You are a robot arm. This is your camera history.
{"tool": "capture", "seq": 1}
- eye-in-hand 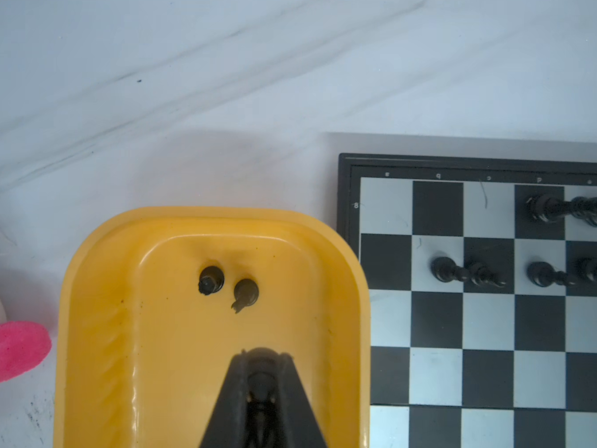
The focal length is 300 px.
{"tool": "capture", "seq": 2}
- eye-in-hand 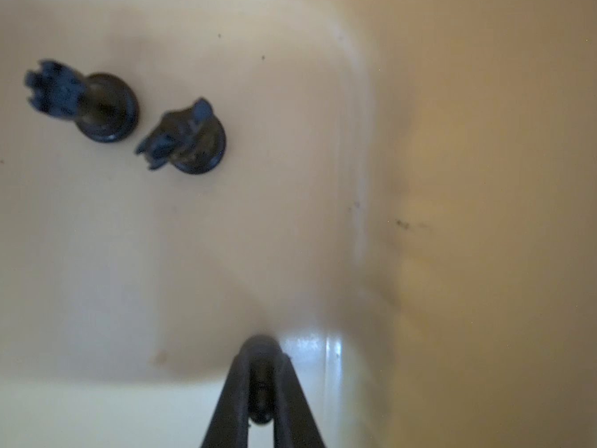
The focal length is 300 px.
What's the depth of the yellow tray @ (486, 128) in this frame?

Around 6.3 cm.

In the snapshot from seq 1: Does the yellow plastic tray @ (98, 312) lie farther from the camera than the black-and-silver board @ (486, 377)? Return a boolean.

False

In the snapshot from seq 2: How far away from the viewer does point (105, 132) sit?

Around 7.5 cm.

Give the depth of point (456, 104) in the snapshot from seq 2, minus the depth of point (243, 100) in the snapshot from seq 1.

-15.0 cm.

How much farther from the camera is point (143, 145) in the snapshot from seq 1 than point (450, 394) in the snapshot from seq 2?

13.3 cm.

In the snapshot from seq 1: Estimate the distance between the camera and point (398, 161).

Around 21.2 cm.

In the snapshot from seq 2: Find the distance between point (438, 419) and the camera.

Around 7.9 cm.

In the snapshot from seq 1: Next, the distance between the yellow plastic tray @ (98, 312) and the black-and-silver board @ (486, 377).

Around 25.6 cm.

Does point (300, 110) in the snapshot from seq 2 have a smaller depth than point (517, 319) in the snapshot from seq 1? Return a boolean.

True

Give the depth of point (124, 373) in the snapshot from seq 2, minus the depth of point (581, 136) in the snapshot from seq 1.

-15.7 cm.

